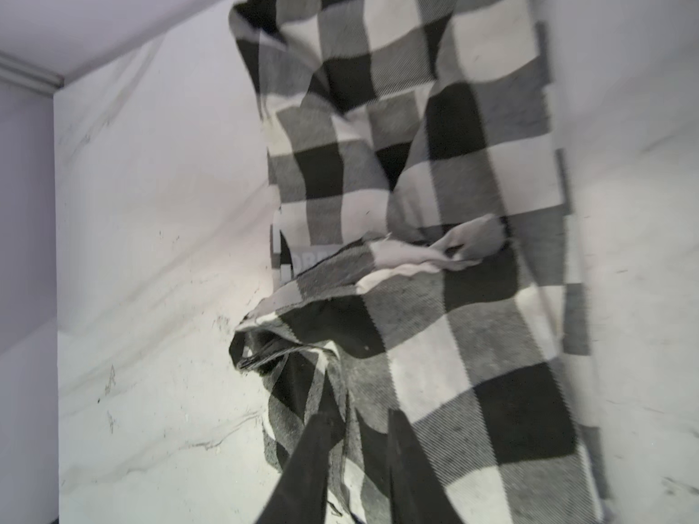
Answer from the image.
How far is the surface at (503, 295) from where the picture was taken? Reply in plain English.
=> Approximately 0.159 meters.
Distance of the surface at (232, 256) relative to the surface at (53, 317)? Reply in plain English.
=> I'd say 0.455 meters.
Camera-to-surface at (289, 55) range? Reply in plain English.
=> About 0.229 meters.
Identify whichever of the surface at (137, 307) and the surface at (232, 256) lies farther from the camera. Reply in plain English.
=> The surface at (137, 307) is farther.
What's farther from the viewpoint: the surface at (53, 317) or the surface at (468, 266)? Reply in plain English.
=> It would be the surface at (53, 317).
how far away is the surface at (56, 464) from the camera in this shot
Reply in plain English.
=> 0.532 meters, roughly.
